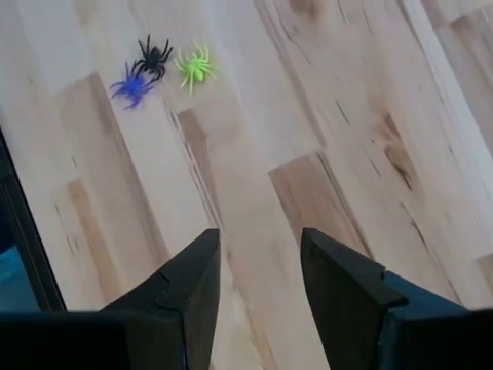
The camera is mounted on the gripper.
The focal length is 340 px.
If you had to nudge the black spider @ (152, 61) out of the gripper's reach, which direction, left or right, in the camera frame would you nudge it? Left.
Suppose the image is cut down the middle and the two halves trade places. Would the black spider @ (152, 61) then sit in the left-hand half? No.
